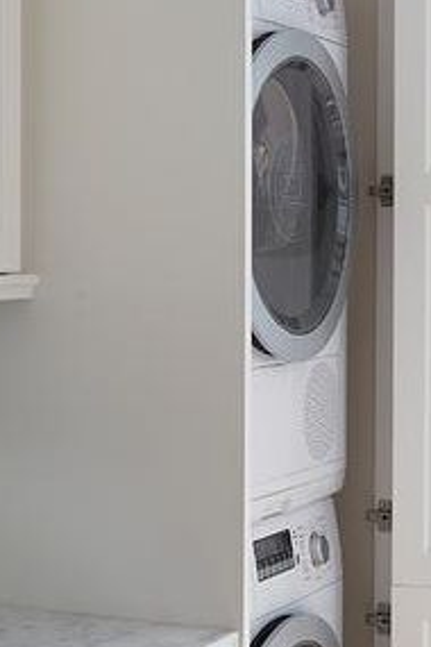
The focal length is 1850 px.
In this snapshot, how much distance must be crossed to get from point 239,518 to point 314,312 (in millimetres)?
474

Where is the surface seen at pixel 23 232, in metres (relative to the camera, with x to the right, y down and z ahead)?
(-0.26, -0.12, 2.49)

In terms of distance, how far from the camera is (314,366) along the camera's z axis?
2772 millimetres

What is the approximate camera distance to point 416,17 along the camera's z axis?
2.86 meters

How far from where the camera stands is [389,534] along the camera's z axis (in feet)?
9.76

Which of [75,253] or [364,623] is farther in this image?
[364,623]

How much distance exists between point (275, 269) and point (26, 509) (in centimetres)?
49

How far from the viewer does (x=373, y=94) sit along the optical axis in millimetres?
3028

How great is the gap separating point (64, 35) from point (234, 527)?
0.68 m

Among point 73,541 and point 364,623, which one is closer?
point 73,541

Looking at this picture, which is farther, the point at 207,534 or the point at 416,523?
the point at 416,523

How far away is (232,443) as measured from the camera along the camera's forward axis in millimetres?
2368

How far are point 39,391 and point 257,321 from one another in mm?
307

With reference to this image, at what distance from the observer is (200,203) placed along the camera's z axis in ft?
7.84

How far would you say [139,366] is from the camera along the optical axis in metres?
2.43

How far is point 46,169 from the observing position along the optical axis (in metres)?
2.47

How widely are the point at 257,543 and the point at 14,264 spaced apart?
54 cm

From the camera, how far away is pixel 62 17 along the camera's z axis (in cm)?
246

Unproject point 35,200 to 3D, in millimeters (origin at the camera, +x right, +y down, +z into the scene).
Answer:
(-240, -162, 2477)

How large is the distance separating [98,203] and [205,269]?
6.9 inches

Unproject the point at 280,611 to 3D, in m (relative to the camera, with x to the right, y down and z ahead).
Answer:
(0.09, 0.42, 2.67)
